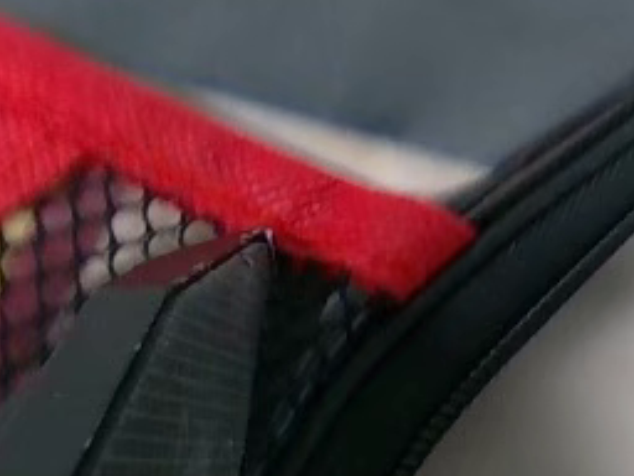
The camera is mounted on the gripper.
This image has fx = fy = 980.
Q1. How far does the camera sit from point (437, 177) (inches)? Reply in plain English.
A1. The distance from the camera to point (437, 177) is 4.4 inches.

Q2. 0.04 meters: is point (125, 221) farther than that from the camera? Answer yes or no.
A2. yes

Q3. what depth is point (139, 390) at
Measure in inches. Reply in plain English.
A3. The estimated depth of point (139, 390) from the camera is 2.8 inches.

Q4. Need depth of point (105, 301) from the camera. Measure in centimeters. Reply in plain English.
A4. Measured from the camera, point (105, 301) is 8.1 centimeters away.

